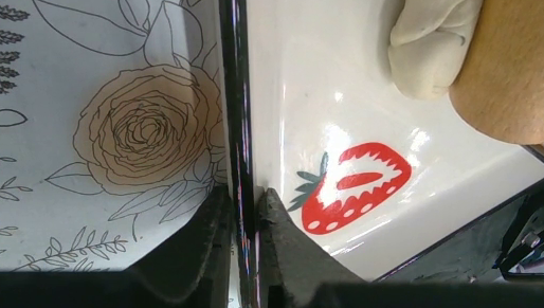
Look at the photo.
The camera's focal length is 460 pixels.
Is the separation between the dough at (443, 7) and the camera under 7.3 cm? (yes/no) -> no
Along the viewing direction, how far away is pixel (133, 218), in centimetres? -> Approximately 13.5 cm.
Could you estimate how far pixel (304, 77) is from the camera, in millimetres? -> About 136 mm from the camera.
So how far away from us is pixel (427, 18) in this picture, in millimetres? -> It's 133 mm away.
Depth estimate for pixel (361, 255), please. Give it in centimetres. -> I'd say 22.7 cm.
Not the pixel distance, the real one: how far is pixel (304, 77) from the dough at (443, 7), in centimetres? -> About 4.4 cm.
